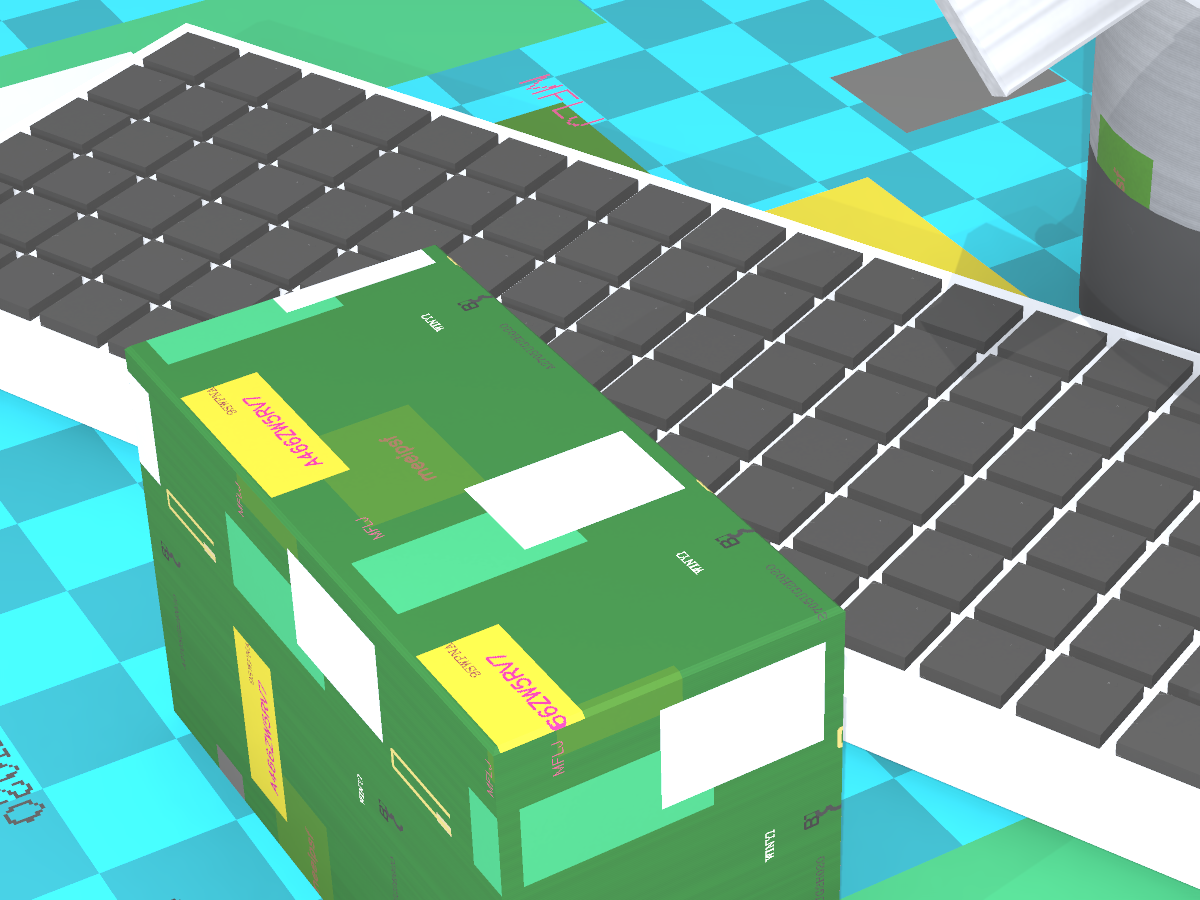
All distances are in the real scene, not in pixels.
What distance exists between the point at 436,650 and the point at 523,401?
6.4 cm

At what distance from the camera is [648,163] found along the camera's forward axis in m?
0.726

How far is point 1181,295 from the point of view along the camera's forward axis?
62.8 cm

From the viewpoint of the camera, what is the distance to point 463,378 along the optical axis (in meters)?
0.512

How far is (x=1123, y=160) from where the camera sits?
24.72 inches

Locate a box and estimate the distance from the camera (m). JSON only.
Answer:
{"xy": [476, 612], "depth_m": 0.461}

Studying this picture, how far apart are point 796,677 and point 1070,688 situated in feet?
0.311

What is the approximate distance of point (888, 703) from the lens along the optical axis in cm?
54.4

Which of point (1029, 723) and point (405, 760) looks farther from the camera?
point (1029, 723)

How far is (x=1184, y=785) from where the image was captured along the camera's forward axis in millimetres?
524

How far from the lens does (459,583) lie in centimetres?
46.7

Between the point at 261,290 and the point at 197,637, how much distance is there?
5.14 inches

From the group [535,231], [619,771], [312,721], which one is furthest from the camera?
[535,231]

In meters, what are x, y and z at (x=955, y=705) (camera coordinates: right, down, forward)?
(0.061, 0.044, 0.542)

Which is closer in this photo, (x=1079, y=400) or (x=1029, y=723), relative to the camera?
(x=1029, y=723)

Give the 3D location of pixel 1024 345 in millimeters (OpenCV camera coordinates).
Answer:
(84, -21, 628)

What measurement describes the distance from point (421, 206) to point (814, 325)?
0.316 ft

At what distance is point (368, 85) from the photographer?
2.399ft
